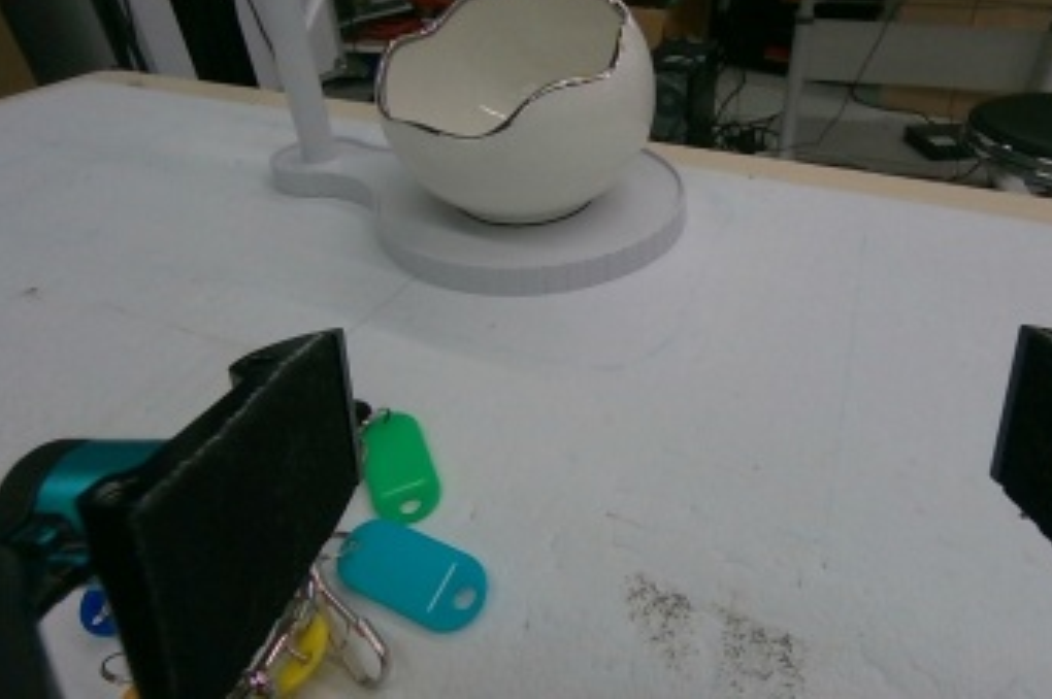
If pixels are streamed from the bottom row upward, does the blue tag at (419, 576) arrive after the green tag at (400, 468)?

No

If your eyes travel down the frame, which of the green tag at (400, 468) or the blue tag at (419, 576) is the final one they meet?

The blue tag

